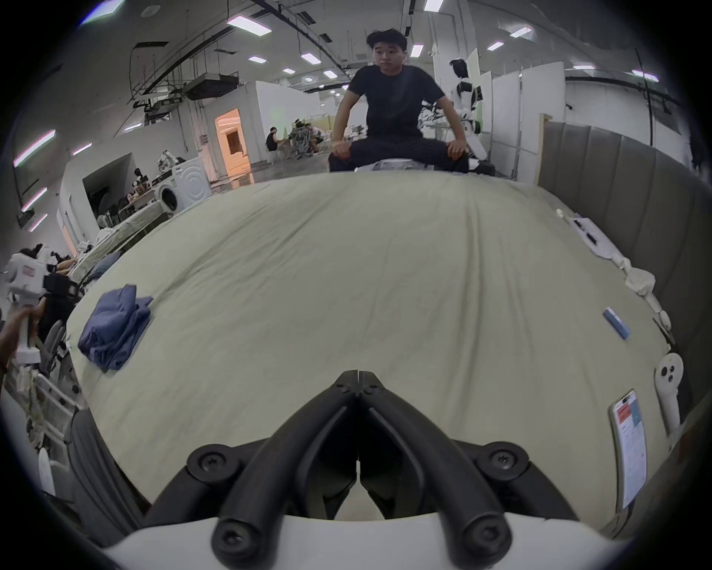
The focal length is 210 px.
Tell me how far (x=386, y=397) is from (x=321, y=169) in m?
4.611

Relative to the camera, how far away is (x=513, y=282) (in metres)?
0.251

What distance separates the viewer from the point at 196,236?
0.515 meters

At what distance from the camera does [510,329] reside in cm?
19.7

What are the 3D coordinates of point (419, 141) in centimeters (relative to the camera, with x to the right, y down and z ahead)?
(39.7, -89.4, 108.0)

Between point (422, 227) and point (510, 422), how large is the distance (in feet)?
1.154

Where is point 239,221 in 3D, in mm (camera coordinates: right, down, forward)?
(-336, -186, 537)

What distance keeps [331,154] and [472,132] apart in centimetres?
182.3

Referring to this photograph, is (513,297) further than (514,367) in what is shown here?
Yes

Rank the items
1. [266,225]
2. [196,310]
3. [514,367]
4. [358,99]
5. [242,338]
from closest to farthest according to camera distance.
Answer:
[514,367] → [242,338] → [196,310] → [266,225] → [358,99]

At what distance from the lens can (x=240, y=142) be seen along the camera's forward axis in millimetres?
5334

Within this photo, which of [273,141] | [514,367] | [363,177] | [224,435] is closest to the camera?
[224,435]

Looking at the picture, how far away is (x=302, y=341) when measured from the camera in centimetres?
21.6

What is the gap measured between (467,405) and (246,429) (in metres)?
0.193

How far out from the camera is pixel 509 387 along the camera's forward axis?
14.9cm

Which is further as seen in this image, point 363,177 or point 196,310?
point 363,177

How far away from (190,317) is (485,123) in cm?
468.3

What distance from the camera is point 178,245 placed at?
495 millimetres

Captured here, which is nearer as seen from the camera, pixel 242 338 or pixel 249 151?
pixel 242 338

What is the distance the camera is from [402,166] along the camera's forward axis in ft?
3.903

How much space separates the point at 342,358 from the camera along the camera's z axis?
19.8 cm

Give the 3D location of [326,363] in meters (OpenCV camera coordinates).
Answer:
(-0.029, 0.075, 0.195)

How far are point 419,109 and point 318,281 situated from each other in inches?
54.33
